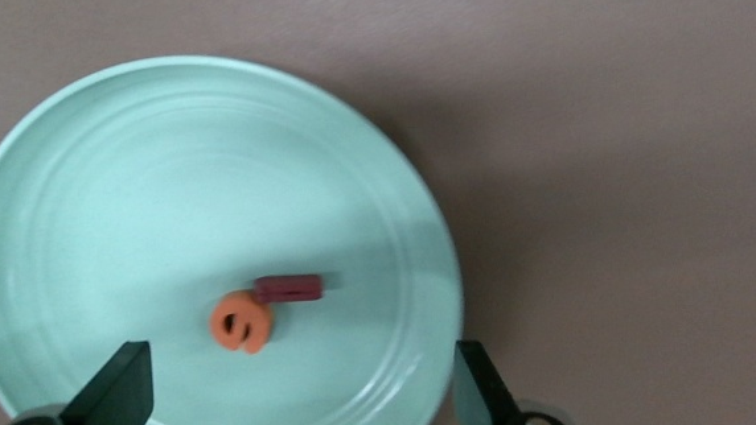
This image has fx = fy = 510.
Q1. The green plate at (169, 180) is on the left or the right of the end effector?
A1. left

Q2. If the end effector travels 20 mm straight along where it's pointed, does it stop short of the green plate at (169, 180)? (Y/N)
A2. Y

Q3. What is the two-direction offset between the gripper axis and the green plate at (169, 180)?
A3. left 57 mm; up 50 mm

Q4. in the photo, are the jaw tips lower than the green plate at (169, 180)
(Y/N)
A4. Y

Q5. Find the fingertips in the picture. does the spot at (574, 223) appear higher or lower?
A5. higher

